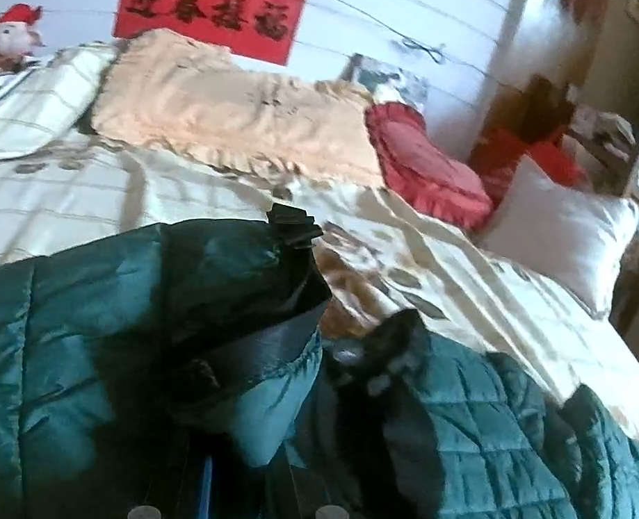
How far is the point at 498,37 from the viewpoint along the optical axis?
3.789 feet

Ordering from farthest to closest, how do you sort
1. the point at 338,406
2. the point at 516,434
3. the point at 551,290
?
the point at 551,290 > the point at 516,434 > the point at 338,406

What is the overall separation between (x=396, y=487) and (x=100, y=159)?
64.2 cm

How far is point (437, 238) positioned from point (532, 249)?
0.32 meters

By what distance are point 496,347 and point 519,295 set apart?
234 mm

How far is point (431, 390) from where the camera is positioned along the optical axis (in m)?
0.35

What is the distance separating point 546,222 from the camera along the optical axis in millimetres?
948

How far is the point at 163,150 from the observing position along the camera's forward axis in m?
0.81

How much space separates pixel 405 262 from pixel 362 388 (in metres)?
0.33

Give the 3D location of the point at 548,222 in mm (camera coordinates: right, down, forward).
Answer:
(566, -111, 944)

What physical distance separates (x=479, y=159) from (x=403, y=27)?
0.48 m

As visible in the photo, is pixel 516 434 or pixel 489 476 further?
pixel 516 434

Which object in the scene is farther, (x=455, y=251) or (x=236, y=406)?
(x=455, y=251)

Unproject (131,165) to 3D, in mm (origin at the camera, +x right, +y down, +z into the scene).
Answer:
(-288, -159, 622)

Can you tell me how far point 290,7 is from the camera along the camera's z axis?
104.1cm

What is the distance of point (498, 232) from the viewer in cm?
101.3

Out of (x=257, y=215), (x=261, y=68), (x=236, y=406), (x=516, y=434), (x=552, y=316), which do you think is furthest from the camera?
(x=261, y=68)

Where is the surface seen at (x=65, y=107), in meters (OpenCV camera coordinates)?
(-0.495, -0.339, 0.733)

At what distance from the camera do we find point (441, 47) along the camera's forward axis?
3.760 feet

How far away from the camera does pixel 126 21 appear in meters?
0.96

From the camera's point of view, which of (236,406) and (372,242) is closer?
(236,406)

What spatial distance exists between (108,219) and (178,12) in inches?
32.73

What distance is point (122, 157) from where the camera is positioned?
667mm
